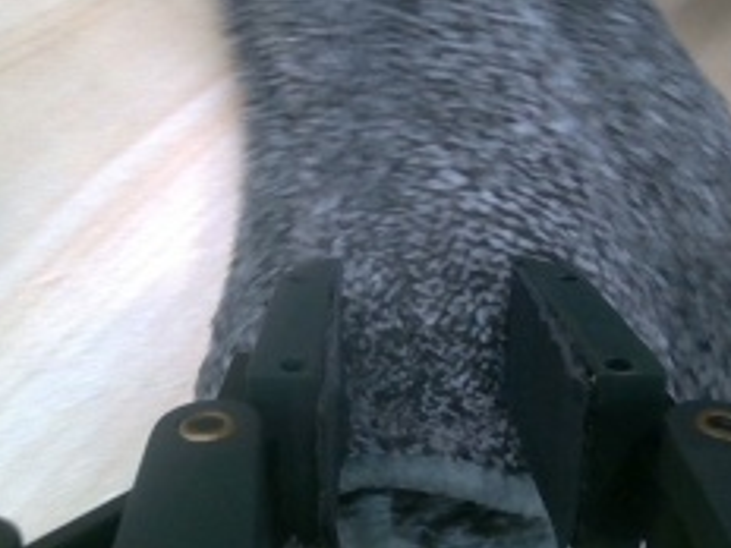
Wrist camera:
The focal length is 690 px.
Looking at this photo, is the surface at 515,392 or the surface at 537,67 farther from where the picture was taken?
I'd go with the surface at 537,67.

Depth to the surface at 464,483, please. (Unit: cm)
The surface at 464,483 sits about 8.4 cm away.

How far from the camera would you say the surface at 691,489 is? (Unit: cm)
That's 6.1 cm.

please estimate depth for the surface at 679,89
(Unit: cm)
Somewhere near 13.3 cm.

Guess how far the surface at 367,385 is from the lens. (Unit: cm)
The surface at 367,385 sits about 8.9 cm away.

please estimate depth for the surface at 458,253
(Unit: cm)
Close to 9.4 cm.

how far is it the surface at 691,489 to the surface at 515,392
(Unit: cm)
It comes to 2.8 cm.

